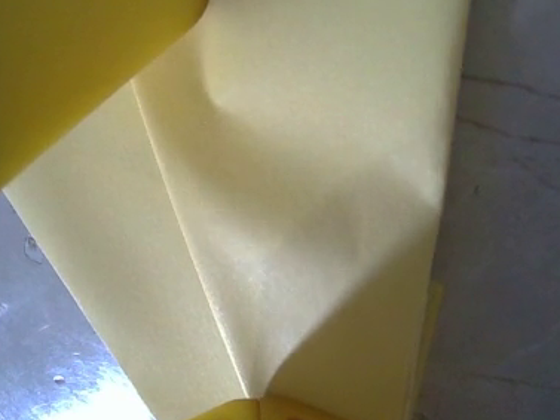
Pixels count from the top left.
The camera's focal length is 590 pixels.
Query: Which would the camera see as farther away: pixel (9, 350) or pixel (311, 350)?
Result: Pixel (9, 350)
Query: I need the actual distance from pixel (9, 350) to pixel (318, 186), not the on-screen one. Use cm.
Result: 10.5 cm
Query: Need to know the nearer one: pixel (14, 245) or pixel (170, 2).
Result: Pixel (170, 2)
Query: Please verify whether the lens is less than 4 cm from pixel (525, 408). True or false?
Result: False
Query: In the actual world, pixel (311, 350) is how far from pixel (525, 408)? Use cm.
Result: 2.6 cm
